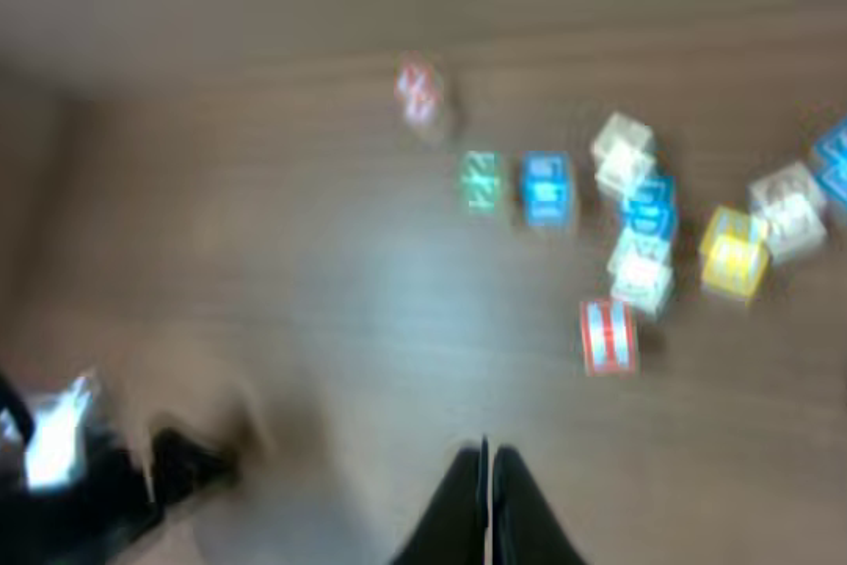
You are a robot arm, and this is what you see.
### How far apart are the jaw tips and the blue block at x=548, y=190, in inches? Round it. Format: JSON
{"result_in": 11}

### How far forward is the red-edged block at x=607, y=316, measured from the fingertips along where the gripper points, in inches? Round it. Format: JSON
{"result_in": 8}

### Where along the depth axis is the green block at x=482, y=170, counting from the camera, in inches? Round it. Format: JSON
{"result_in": 14}

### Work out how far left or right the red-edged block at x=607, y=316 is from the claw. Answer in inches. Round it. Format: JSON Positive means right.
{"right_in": 3}

